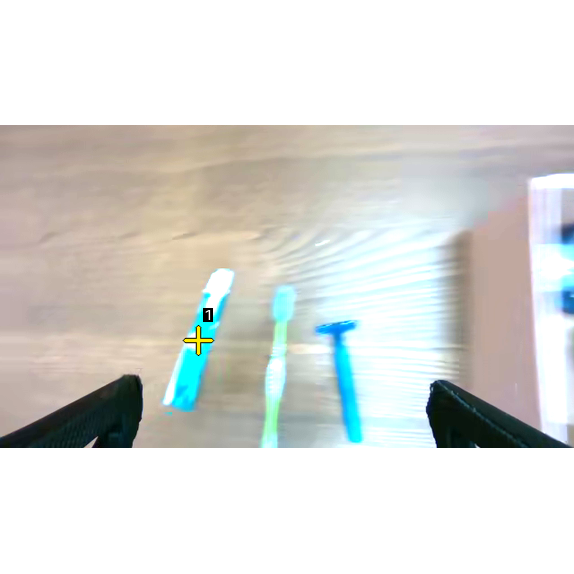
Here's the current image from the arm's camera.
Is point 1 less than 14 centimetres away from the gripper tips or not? nope
